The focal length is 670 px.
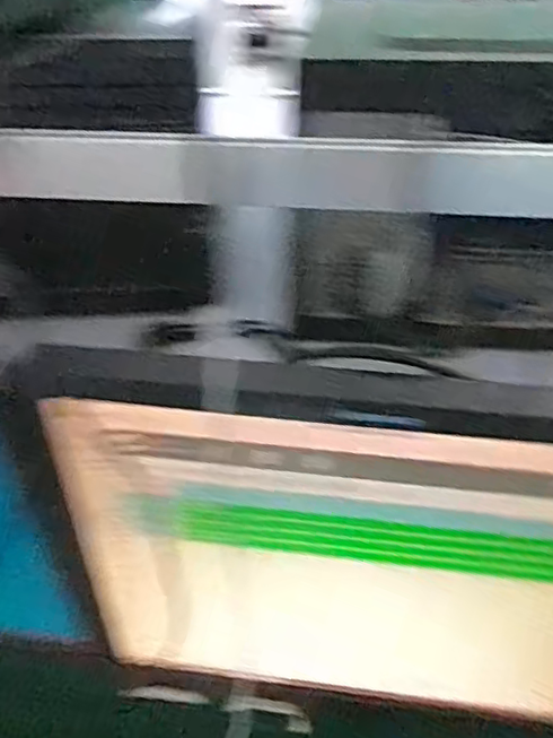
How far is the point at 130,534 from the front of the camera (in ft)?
1.309

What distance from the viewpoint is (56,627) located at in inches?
34.53

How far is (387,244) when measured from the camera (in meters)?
0.429

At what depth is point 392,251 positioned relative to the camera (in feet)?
1.417

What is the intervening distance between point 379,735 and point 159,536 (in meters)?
0.561

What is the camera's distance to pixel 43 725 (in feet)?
2.880

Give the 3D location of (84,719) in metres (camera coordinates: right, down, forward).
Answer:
(-0.262, 0.477, 0.896)

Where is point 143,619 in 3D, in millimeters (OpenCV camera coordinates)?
(-94, 178, 470)

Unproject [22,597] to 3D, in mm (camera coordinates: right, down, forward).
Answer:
(-327, 293, 853)

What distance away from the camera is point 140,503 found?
382 millimetres

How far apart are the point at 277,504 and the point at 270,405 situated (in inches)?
3.62

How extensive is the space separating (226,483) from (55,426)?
0.317 ft

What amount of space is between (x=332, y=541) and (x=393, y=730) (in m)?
0.527

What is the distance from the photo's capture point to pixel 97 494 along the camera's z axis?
385 millimetres

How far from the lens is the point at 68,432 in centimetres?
35.9

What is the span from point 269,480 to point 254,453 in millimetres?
28

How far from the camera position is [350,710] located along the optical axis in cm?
81.7
